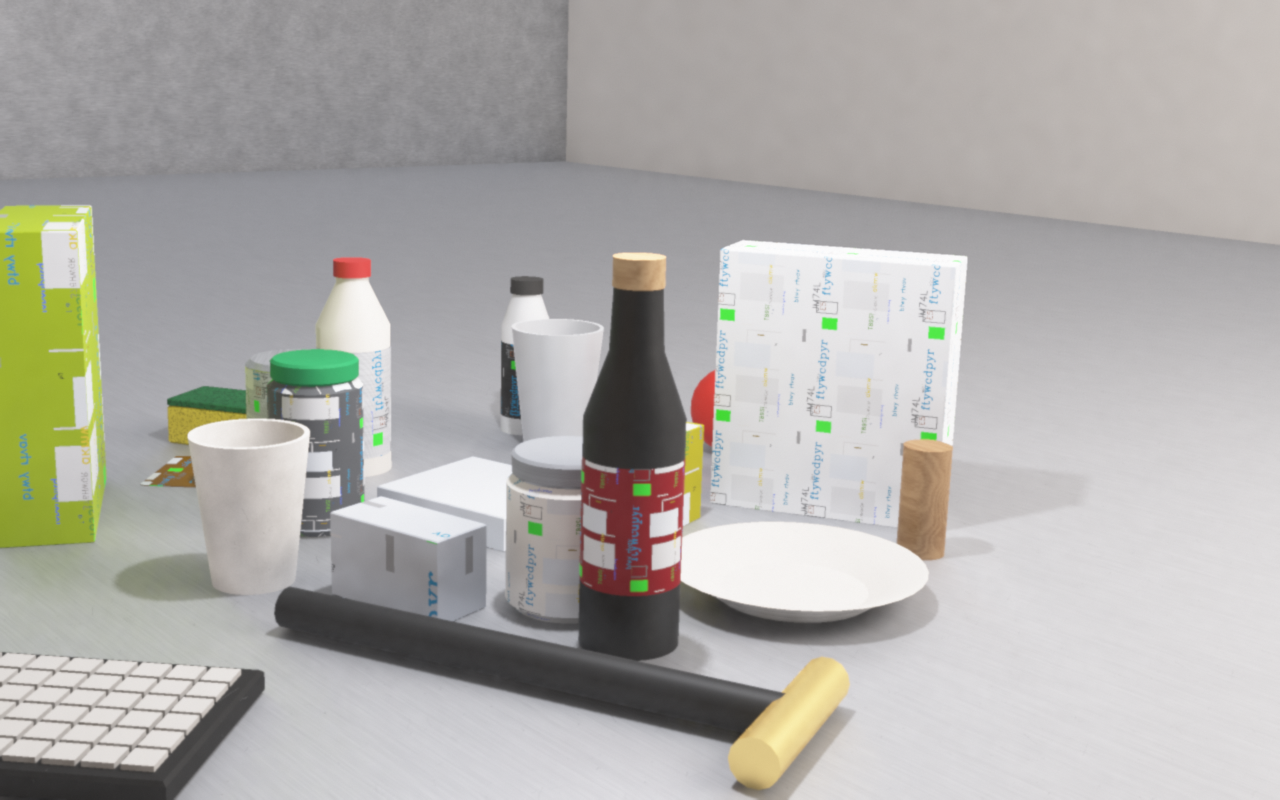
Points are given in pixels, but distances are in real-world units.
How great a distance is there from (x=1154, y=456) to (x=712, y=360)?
1.758 ft

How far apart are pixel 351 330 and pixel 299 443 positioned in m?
0.257

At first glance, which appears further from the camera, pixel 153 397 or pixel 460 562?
pixel 153 397

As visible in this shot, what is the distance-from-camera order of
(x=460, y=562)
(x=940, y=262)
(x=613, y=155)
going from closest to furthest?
(x=460, y=562), (x=940, y=262), (x=613, y=155)

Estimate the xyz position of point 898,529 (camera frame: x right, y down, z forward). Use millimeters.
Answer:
(184, 92, 1053)

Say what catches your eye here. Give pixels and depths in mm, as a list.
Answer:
- plate (799, 570): 1003 mm

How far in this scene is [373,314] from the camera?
1.186m

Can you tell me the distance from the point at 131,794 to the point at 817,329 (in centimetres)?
60.8

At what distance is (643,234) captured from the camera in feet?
9.386

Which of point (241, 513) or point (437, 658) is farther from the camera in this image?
point (241, 513)

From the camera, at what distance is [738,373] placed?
1130mm

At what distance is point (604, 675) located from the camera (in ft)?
2.583

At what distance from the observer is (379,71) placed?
4176 millimetres

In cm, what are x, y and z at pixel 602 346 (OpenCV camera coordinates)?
(-4.5, -6.4, 176.5)

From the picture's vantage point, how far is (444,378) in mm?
1570

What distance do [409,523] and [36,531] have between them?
0.290 metres

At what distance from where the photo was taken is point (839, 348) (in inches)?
43.28

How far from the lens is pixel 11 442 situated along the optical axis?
0.997 meters
